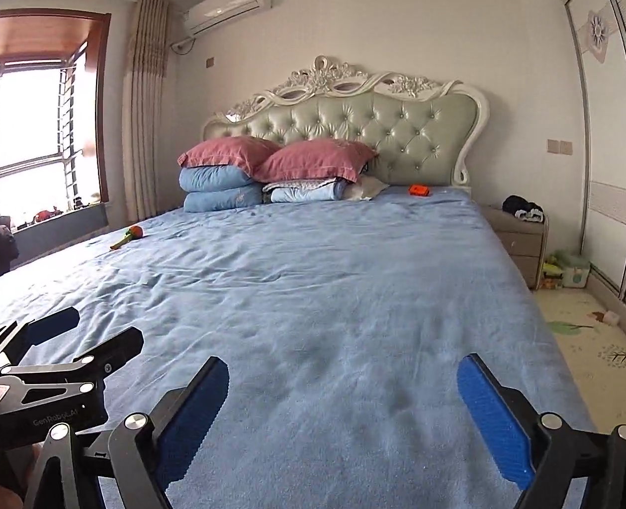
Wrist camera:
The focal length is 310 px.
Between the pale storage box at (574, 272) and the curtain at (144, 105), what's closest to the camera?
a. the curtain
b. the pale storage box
b.
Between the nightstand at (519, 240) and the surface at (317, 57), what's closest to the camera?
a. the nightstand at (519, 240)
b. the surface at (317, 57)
a.
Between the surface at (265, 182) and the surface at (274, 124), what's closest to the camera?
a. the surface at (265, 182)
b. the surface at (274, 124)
a.
